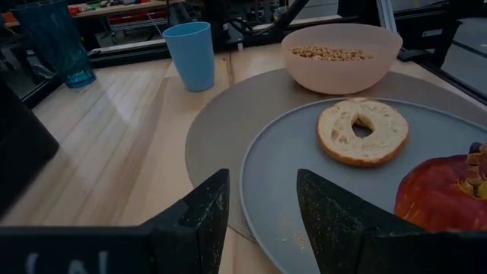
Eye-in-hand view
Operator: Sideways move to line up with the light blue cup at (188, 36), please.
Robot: left: 9.8 centimeters
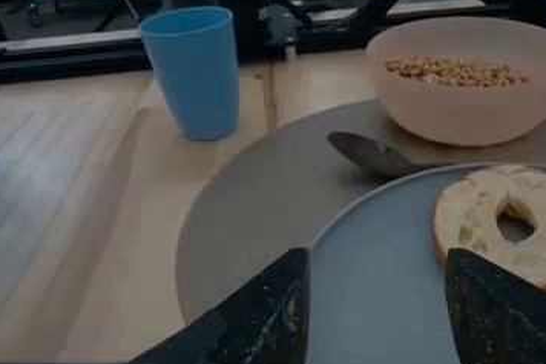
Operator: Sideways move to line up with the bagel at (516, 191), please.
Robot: right: 10.3 centimeters
